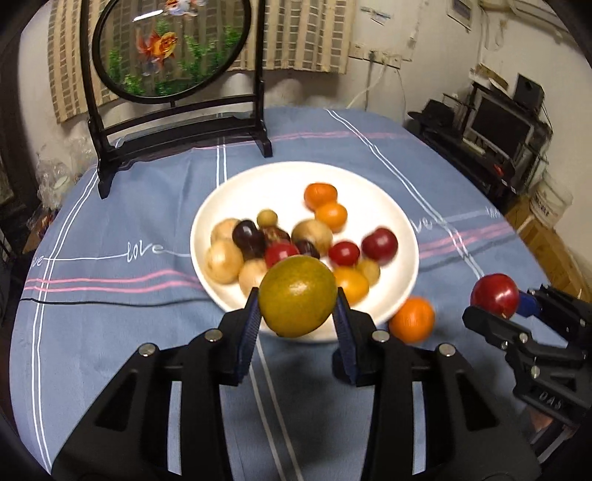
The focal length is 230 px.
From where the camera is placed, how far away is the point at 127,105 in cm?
71.6

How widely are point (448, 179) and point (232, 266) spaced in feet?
1.507

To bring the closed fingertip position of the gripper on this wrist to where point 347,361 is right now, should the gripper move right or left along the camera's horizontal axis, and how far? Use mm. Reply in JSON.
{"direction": "right", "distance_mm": 20}

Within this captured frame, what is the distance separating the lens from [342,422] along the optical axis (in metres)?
0.139

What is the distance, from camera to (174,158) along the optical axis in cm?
38.4

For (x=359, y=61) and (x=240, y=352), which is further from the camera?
(x=359, y=61)

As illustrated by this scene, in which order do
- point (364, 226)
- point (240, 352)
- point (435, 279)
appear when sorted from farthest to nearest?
point (364, 226)
point (435, 279)
point (240, 352)

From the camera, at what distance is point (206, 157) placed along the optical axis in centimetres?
39.5

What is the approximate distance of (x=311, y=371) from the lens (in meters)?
0.171

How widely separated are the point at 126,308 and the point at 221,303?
12.2 centimetres

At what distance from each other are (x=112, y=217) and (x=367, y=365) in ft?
1.260

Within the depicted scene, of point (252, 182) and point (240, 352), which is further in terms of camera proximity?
point (252, 182)

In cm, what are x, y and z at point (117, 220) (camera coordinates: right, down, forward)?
(-27.1, -2.2, 26.7)

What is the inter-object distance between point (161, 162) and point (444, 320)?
0.519 meters

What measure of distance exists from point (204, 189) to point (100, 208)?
20.4cm

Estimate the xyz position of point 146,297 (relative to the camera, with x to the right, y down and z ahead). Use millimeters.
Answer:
(-160, 67, 199)

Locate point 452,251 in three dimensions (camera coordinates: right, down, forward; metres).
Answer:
(0.222, 0.023, 0.267)

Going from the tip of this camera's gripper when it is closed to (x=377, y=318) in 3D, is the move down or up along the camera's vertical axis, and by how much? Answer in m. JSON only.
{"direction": "down", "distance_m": 0.036}

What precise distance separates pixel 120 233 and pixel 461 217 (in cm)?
53.4

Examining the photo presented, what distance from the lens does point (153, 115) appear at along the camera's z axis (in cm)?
32.3

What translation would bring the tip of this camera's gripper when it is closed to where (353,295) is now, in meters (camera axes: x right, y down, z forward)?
(0.051, 0.018, 0.060)

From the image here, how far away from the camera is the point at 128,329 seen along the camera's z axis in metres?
0.170

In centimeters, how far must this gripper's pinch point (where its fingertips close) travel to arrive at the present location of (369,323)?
5.5

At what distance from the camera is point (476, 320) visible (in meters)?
0.105

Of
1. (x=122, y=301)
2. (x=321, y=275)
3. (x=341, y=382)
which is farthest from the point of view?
(x=122, y=301)

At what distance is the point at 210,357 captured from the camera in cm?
6.4

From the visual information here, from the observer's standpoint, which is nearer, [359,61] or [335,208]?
[335,208]
